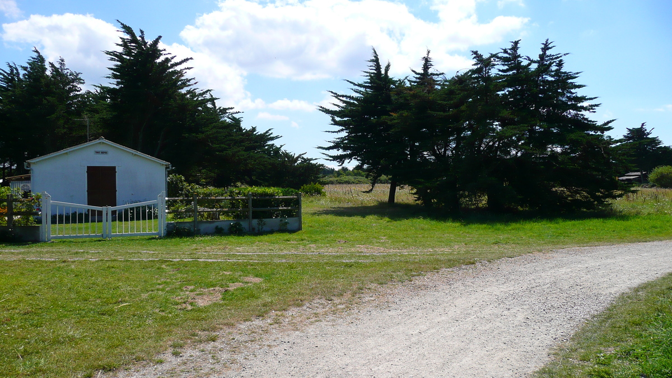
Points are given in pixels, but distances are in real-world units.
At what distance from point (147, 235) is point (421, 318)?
398 inches

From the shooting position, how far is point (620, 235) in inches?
538

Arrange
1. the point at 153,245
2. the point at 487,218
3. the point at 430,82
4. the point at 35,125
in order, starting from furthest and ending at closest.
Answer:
the point at 35,125 → the point at 430,82 → the point at 487,218 → the point at 153,245

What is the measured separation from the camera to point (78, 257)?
30.0 ft

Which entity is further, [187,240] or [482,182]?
[482,182]

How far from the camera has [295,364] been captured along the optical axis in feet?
13.3

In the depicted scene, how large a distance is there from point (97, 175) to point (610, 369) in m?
20.1

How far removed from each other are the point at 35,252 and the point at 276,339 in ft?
27.1

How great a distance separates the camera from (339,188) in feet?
161

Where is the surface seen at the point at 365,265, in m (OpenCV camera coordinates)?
(0.63, 1.60, 8.75)

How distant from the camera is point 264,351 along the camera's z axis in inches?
172

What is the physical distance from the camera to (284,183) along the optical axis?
135ft

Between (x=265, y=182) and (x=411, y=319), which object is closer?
(x=411, y=319)

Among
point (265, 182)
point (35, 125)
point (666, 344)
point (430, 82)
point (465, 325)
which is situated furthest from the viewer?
point (265, 182)

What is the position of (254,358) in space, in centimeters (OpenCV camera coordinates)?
(-83, 172, 422)

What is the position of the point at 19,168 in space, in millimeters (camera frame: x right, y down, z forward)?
(-28274, -1853, 37188)

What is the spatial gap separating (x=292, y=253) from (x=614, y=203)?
21.2m

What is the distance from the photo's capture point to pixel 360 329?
5.04m

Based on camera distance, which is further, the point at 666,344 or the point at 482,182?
the point at 482,182

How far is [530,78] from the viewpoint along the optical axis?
22078mm

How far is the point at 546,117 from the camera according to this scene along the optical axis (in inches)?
902

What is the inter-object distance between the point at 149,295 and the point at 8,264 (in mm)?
4173

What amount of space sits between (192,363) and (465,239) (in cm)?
1062
